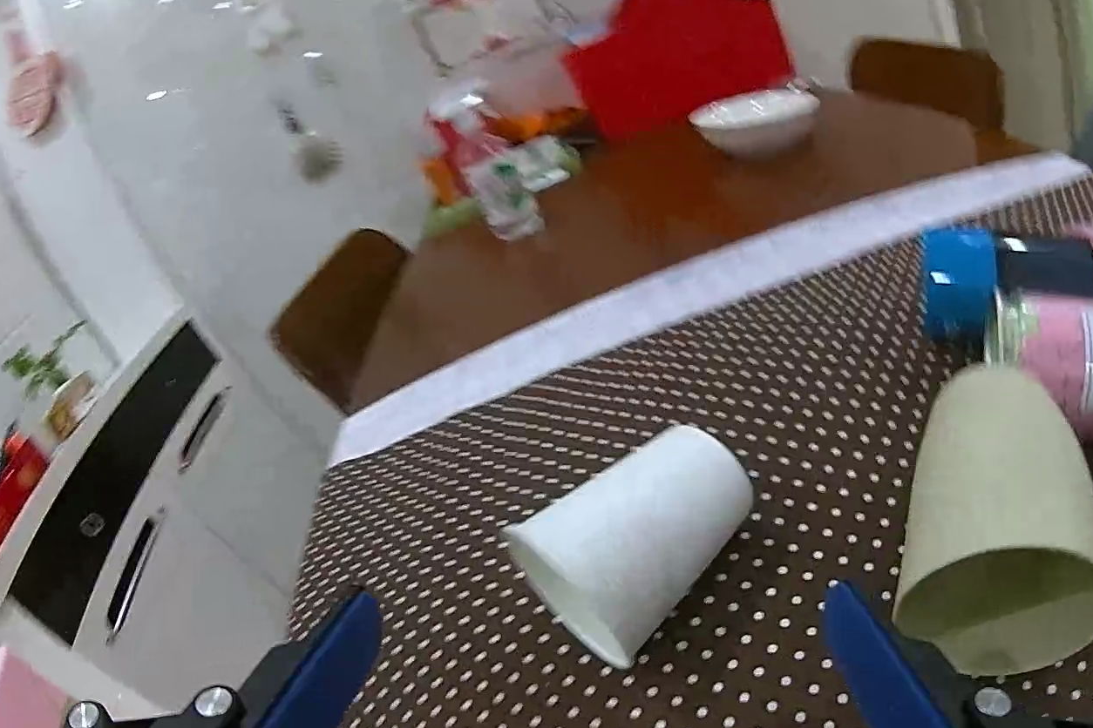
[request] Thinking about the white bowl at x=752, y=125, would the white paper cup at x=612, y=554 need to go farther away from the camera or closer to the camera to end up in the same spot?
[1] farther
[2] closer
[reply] 1
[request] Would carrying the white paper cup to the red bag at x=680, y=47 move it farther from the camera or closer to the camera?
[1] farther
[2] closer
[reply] 1
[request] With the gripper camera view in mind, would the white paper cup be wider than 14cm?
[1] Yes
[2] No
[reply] 2
